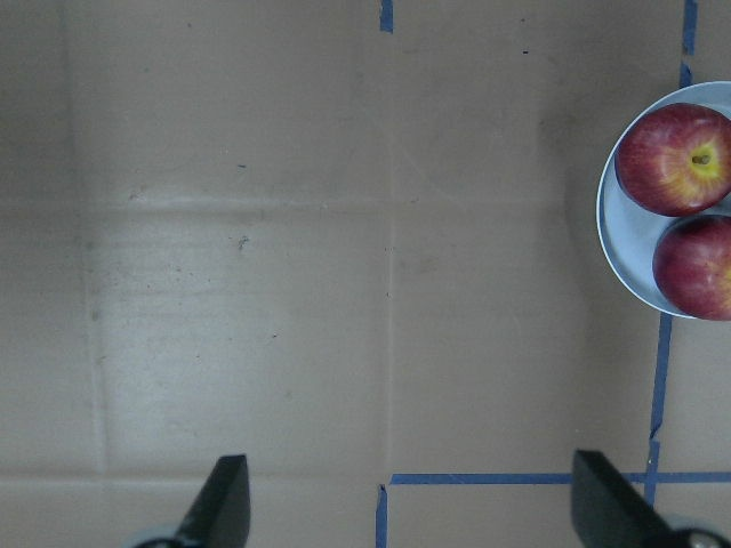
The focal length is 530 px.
shift to point the fingers at the apple at (674, 156): right 193 millimetres and up 117 millimetres
forward distance from the fingertips along the tool axis to the apple at (674, 156): 211 millimetres
